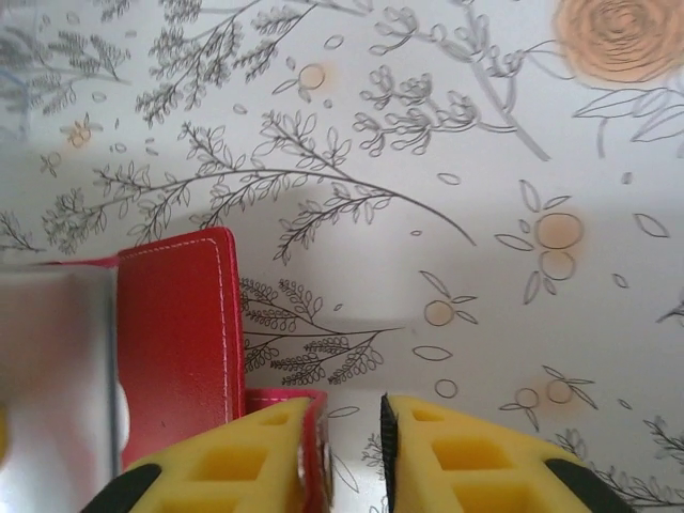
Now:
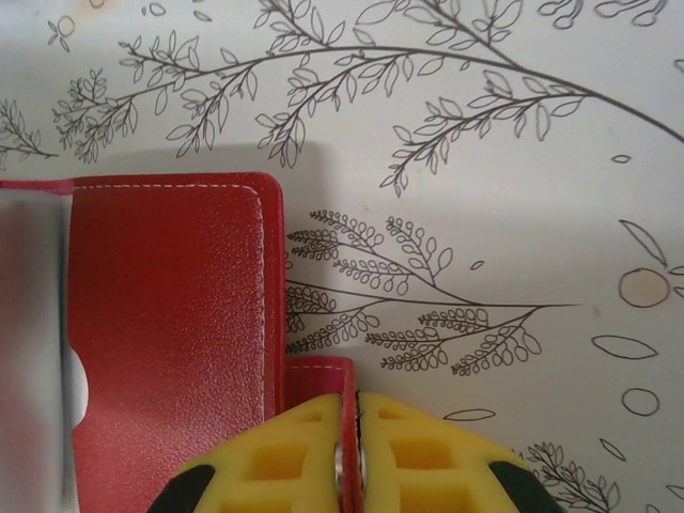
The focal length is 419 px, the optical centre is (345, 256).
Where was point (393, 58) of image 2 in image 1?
[276, 176]
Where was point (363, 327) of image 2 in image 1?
[268, 357]
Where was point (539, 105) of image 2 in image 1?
[366, 202]
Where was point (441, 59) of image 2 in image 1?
[306, 176]
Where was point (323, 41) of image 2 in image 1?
[232, 166]
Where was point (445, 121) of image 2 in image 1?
[310, 215]
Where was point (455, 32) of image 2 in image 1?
[313, 159]
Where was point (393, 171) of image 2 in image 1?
[281, 249]
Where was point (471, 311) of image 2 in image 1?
[337, 339]
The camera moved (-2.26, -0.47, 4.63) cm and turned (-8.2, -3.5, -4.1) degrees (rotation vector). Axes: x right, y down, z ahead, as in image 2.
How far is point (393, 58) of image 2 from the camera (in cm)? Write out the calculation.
In image 1: (276, 176)
Lens distortion: small
With the camera's turn undone = (276, 176) rotated by (8.2, 3.5, 4.1) degrees = (308, 109)
Disparity in x = 308 - 393 = -85 px
Pixels from centre = 308 - 345 = -37 px
Depth = (focal length * move right - pixels from centre * move ahead) / disparity = (419 * (-2.26) - (-37) * 4.63) / (-85) = (-946.94 - (-171.31)) / (-85) = -775.63 / (-85) = 9.1 cm
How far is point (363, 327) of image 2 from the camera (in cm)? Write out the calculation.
In image 1: (268, 357)
Lens distortion: small
With the camera's turn undone = (268, 357) rotated by (8.2, 3.5, 4.1) degrees = (291, 290)
Disparity in x = 291 - 363 = -72 px
Pixels from centre = 291 - 345 = -54 px
Depth = (focal length * move right - pixels from centre * move ahead) / disparity = (419 * (-2.26) - (-54) * 4.63) / (-72) = (-946.94 - (-250.02)) / (-72) = -696.92 / (-72) = 9.7 cm
